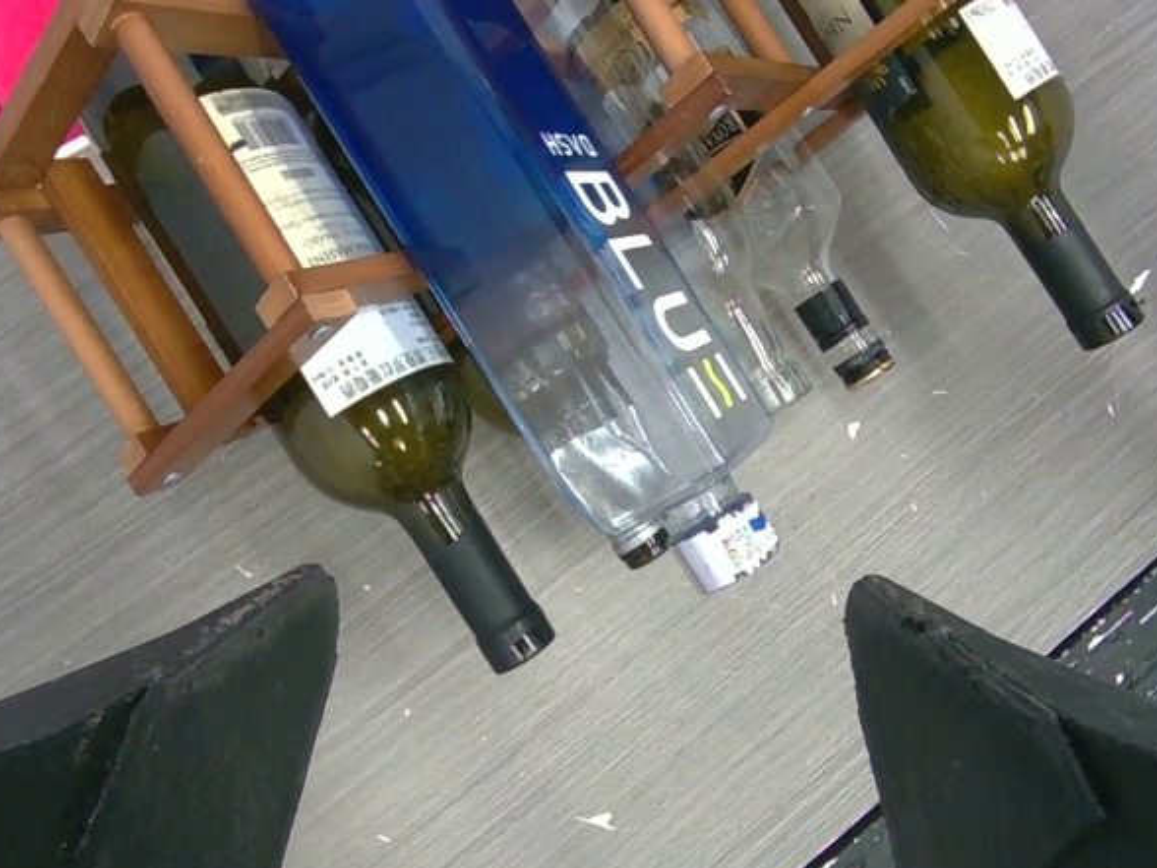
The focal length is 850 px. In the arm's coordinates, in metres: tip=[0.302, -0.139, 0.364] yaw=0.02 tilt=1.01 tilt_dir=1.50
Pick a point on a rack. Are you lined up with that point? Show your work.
Rack: pixel (30, 191)
Where the gripper would land, going straight down: (523, 584)
Offset right in the picture: about -0.189 m
Offset up in the picture: about 0.146 m
Picture right, in the arm's axes = (cos(yaw), sin(yaw)) = (cos(0.02), sin(0.02)) = (1.000, 0.020)
Picture up, in the arm's axes = (-sin(yaw), cos(yaw)) = (-0.020, 1.000)
Move = offset right * picture right + offset up * picture up = -0.189 * (1.000, 0.020) + 0.146 * (-0.020, 1.000) = (-0.192, 0.142) m
New position = tip + move = (0.302, -0.139) + (-0.192, 0.142) = (0.110, 0.003) m
Distance to move = sqrt((-0.192)^2 + 0.142^2) = 0.239 m
Lined up (within 0.02 m)? 0.239 >= 0.02, so no
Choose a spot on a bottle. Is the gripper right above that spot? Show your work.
Bottle: pixel (965, 93)
Where the gripper would land, going straight down: (523, 584)
Offset right in the picture: about 0.188 m
Offset up in the picture: about 0.213 m
Picture right, in the arm's axes = (cos(yaw), sin(yaw)) = (cos(0.02), sin(0.02)) = (1.000, 0.020)
Picture up, in the arm's axes = (-sin(yaw), cos(yaw)) = (-0.020, 1.000)
Move = offset right * picture right + offset up * picture up = 0.188 * (1.000, 0.020) + 0.213 * (-0.020, 1.000) = (0.184, 0.217) m
New position = tip + move = (0.302, -0.139) + (0.184, 0.217) = (0.486, 0.078) m
Distance to move = sqrt(0.184^2 + 0.217^2) = 0.285 m
Lined up (within 0.02 m)? 0.285 >= 0.02, so no
